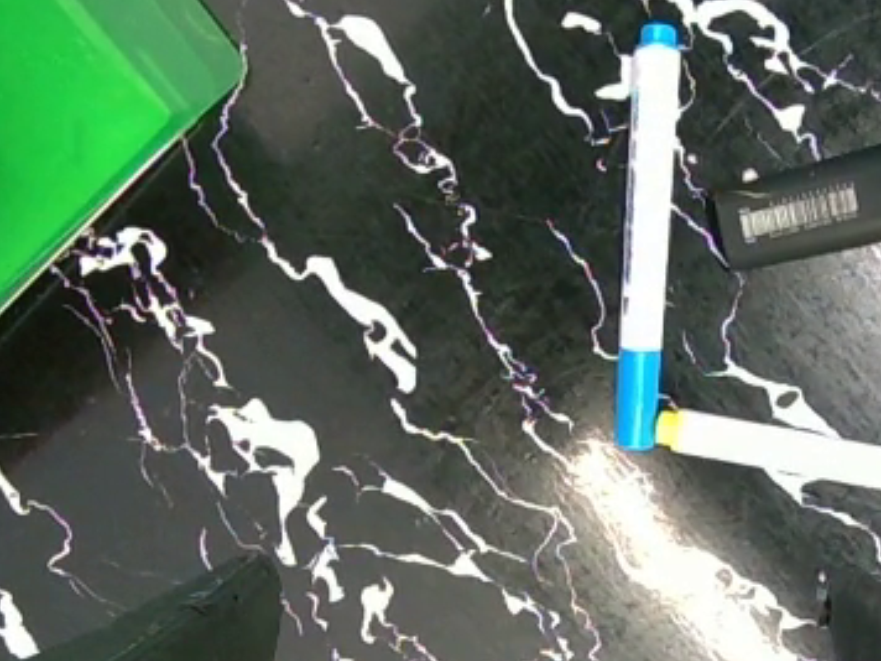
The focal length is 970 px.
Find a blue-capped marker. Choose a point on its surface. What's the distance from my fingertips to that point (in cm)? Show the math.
Where the fingertips would meet: at (555, 580), depth: about 14.9 cm
Blue-capped marker: at (654, 68), depth: about 27.5 cm
Ahead = object depth - fingertip depth = 27.5 - 14.9 = 12.6 cm
Right of the fingertips: about 2.7 cm
Down from the fingertips: about -13.0 cm
Total distance = sqrt(ahead^2 + right^2 + down^2) = sqrt(12.6^2 + 2.7^2 + (-13.0)^2) = 18.3 cm
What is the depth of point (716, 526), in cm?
30.5
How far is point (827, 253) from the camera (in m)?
0.28
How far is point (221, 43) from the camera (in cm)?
29.8
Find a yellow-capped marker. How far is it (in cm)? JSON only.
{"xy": [807, 456], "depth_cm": 29.4}
